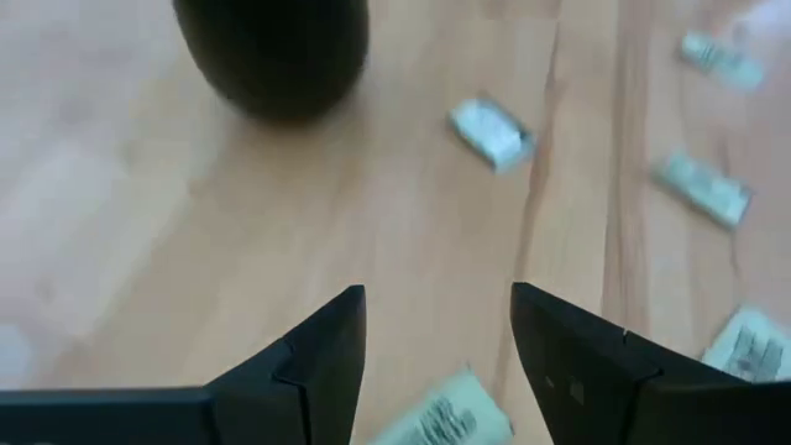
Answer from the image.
The pale green printed packet at [718, 59] lies ahead of the gripper tips, along the gripper axis, by 9.4 in.
The sideways correction needed to align the end effector with the pale green printed packet at [718, 59] is 9.4 in right.
In the gripper's frame, the pale green printed packet at [718, 59] sits relative to its pointing line, up or down, at 2.8 in up.
